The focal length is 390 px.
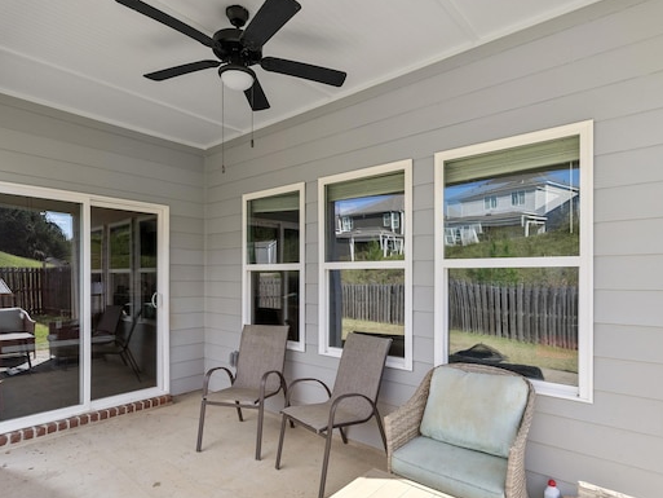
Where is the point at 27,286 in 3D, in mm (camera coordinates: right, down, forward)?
(-2697, 335, 3428)

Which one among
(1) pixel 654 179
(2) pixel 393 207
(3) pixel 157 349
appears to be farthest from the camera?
(3) pixel 157 349

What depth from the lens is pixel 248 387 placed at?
367 centimetres

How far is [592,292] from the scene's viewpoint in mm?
2261

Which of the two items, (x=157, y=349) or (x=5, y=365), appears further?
(x=157, y=349)

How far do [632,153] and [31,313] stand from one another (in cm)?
463

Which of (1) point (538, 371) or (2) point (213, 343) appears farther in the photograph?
(2) point (213, 343)

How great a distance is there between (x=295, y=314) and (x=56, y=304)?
7.33 ft

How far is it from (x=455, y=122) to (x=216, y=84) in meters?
1.97

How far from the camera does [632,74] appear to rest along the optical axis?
7.21ft

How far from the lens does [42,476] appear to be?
2.73 metres

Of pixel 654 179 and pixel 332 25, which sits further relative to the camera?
pixel 332 25

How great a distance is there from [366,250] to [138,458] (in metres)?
2.47

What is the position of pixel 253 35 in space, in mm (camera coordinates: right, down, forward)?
(-414, -1134, 2112)

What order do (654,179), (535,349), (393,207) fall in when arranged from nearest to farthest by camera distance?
(654,179), (535,349), (393,207)

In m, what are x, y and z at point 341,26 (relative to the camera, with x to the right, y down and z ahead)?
(0.07, -1.43, 2.57)

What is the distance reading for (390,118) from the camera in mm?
3196

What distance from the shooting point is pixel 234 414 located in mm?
3941

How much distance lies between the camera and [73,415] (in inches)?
142

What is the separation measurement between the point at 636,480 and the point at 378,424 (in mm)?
1549

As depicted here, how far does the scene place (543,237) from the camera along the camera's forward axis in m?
2.49

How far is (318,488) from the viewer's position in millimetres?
2602

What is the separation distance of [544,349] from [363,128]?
7.11 feet
